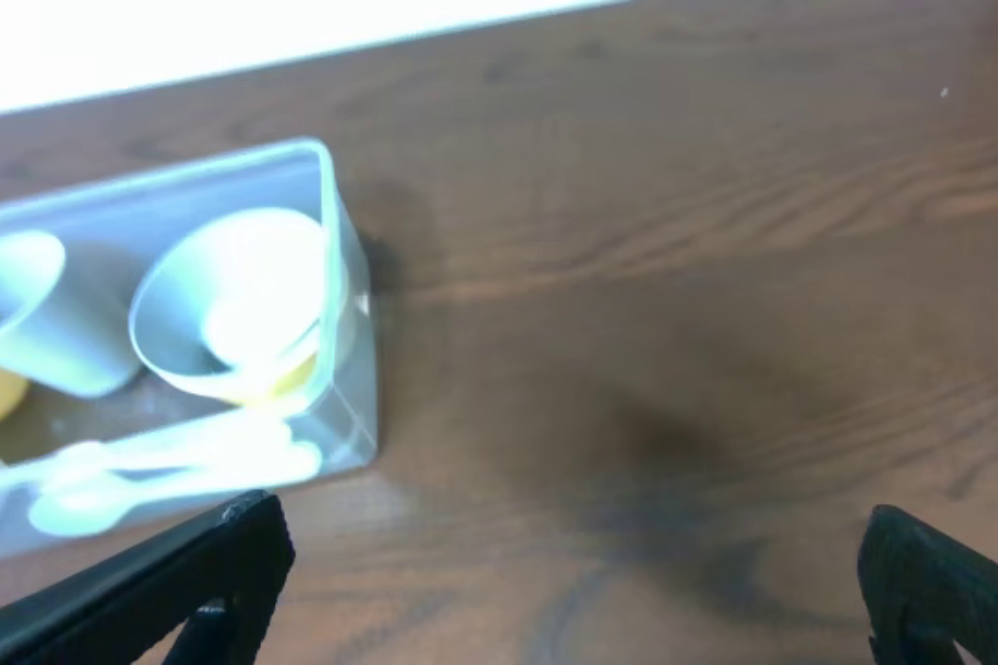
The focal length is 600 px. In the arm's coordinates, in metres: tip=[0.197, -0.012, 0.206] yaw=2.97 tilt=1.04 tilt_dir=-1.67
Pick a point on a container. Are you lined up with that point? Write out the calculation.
Container: pixel (121, 218)
Spot straight below the gripper: below the picture
Error right in the picture: about -0.285 m
Error up in the picture: about 0.230 m
Picture right, in the arm's axes = (cos(yaw), sin(yaw)) = (cos(2.97), sin(2.97)) = (-0.985, 0.171)
Picture up, in the arm's axes = (-sin(yaw), cos(yaw)) = (-0.171, -0.985)
Move = error right * picture right + error up * picture up = -0.285 * (-0.985, 0.171) + 0.230 * (-0.171, -0.985) = (0.241, -0.275) m
New position = tip + move = (0.197, -0.012) + (0.241, -0.275) = (0.438, -0.287) m
Length of the move = sqrt(0.241^2 + (-0.275)^2) = 0.366 m
Lined up (within 0.02 m)? 0.366 >= 0.02, so no
